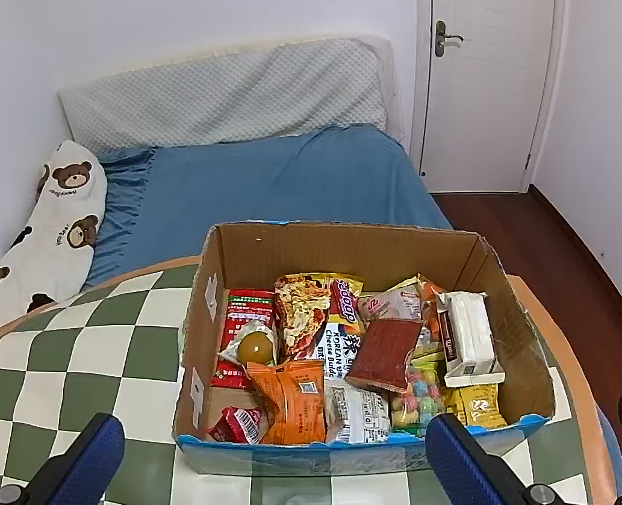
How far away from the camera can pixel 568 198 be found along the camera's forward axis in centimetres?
225.2

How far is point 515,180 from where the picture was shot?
2634mm

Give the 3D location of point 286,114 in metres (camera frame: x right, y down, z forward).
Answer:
(-0.125, -0.788, 2.029)

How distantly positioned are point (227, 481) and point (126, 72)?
208.8cm

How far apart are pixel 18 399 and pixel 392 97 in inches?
88.13

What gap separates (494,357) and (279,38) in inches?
78.08

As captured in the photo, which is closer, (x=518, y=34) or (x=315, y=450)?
(x=315, y=450)

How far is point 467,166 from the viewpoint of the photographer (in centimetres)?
251.9

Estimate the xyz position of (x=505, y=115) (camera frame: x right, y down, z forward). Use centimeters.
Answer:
(138.0, -101.0, 228.8)

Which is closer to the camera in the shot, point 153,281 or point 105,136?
point 153,281

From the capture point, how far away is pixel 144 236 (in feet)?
4.756

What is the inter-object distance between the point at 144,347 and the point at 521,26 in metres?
2.752

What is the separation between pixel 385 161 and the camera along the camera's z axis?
1.765m

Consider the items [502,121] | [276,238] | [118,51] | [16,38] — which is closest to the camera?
[276,238]

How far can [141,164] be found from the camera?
1858mm

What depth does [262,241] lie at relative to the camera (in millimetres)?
568

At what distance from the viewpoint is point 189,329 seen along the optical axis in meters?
0.419

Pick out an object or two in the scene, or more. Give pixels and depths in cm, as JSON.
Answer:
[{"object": "box", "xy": [519, 331], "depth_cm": 44.1}, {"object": "snacks", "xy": [354, 356], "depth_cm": 50.6}]
